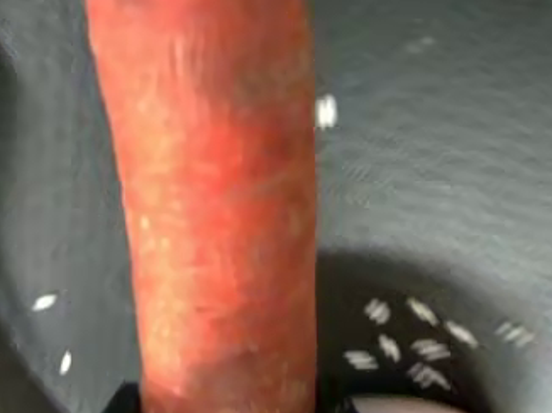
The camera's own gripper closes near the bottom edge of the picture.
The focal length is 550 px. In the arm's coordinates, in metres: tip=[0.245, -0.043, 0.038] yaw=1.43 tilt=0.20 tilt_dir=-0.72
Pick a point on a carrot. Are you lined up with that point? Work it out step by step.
Carrot: pixel (207, 165)
Going straight down, the gripper lands at: (255, 233)
Gap right in the picture ≈ -0.002 m
Gap up in the picture ≈ 0.050 m
Picture right, in the arm's axes = (cos(yaw), sin(yaw)) = (cos(1.43), sin(1.43)) = (0.140, 0.990)
Picture up, in the arm's axes = (-sin(yaw), cos(yaw)) = (-0.990, 0.140)
Move = gap right × picture right + gap up × picture up = -0.002 × (0.140, 0.990) + 0.050 × (-0.990, 0.140) = (-0.050, 0.005) m
Goal = tip + move = (0.245, -0.043) + (-0.050, 0.005) = (0.195, -0.038) m
Length of the move = √((-0.050)² + 0.005²) = 0.050 m
Lined up (within 0.02 m)? 0.050 ≥ 0.02, so no
